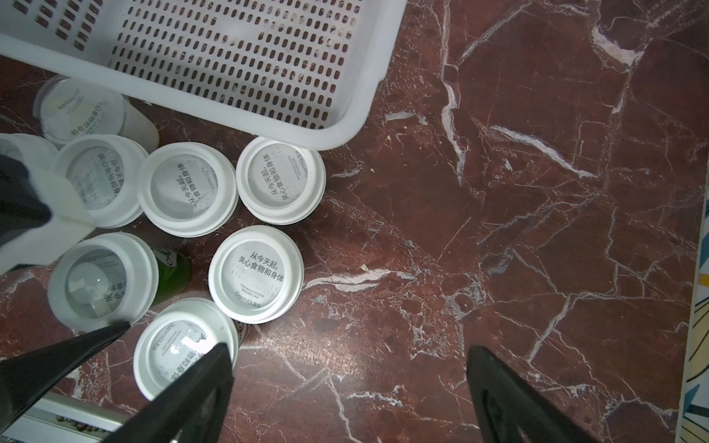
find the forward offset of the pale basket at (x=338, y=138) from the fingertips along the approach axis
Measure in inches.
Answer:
Around 4.5 in
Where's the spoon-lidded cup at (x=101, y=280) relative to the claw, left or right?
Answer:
Left
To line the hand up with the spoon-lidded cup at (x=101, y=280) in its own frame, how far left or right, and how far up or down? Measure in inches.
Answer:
7.8 in to the left; 1.7 in down
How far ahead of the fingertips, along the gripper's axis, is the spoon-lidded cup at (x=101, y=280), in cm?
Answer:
Around 9.1 cm
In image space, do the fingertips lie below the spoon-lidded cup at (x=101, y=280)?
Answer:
Yes
